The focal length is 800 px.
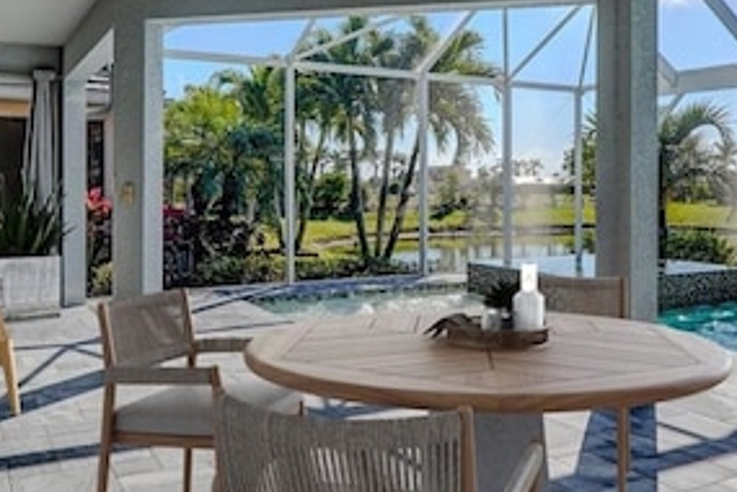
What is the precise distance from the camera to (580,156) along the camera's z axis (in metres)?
9.52

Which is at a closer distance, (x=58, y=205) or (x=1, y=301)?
(x=1, y=301)

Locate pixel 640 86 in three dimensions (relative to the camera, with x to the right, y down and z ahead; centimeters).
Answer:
(165, -96, 464)

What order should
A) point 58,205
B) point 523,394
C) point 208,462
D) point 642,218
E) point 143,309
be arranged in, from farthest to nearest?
point 58,205, point 642,218, point 208,462, point 143,309, point 523,394

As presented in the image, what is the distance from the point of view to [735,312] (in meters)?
7.66

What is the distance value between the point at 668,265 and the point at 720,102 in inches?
72.8

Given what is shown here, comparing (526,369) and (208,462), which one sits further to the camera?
(208,462)

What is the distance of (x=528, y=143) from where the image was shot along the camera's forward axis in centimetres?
960

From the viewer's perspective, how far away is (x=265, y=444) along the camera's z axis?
1416mm

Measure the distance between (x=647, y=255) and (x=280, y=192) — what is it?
5085mm

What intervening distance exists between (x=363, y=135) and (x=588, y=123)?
2.74 metres

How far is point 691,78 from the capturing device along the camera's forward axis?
27.4ft

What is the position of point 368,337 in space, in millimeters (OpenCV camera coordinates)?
(11, 262, 2378)

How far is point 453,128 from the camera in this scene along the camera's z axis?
375 inches

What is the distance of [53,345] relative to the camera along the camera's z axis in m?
5.87

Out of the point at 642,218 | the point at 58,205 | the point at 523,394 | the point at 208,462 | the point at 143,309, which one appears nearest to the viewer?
the point at 523,394

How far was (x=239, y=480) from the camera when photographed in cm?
146

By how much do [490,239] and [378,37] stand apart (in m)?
2.77

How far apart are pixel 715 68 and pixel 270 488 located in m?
8.03

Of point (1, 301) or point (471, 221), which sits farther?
point (471, 221)

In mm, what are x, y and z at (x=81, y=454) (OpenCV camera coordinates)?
(-1172, 854, 3587)

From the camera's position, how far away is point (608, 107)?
474 cm

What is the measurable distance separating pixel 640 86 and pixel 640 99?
0.08 metres
